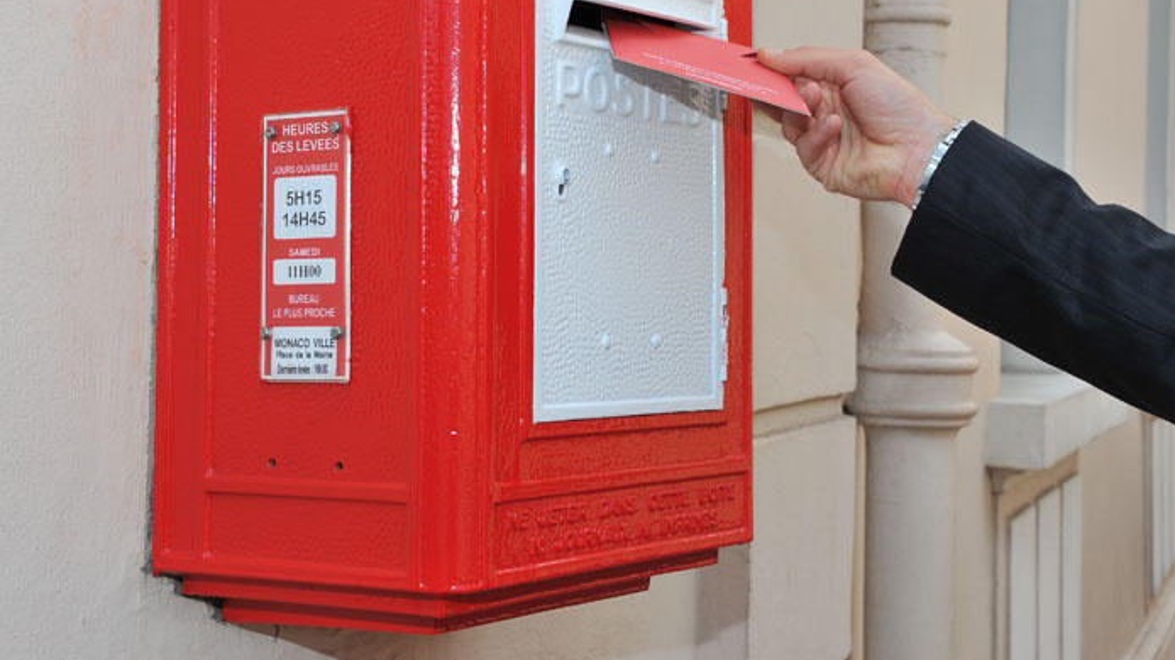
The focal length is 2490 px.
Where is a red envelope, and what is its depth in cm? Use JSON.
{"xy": [700, 60], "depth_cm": 167.5}
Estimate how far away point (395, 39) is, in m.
1.525
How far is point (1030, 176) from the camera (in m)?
1.865
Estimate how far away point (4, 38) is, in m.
1.471
